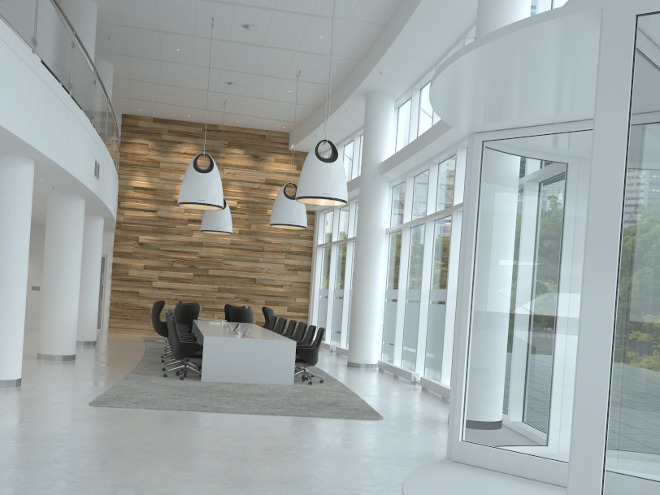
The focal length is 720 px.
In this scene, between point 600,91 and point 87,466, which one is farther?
point 87,466

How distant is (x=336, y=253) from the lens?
70.9 ft

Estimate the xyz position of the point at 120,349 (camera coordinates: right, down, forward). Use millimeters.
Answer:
(-4783, 2343, 16440)

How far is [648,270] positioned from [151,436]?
502 cm

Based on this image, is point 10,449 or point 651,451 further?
point 10,449

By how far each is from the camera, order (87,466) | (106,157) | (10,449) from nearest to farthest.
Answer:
(87,466) → (10,449) → (106,157)

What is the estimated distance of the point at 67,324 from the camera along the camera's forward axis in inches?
528

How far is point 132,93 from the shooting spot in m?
20.2

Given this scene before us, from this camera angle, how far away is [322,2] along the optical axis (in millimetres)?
13197

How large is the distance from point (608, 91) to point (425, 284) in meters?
10.0

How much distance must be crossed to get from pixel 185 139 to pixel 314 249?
5240mm

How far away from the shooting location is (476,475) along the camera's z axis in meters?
6.17

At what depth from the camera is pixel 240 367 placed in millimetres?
11591

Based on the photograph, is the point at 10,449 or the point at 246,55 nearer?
the point at 10,449

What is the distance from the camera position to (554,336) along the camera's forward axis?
20.3 feet

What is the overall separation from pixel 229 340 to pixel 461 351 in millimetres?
5650

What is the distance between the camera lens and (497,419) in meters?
6.46

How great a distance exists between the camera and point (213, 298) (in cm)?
2267

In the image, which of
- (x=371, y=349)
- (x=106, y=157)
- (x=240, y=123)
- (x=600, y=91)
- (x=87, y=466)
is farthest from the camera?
(x=240, y=123)

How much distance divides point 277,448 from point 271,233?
16.5 metres

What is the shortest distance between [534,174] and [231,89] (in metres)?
13.7

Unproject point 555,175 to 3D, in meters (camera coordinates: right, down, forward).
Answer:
(1.97, -0.62, 6.35)

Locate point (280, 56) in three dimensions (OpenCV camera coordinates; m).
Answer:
(-1.09, -4.15, 16.21)
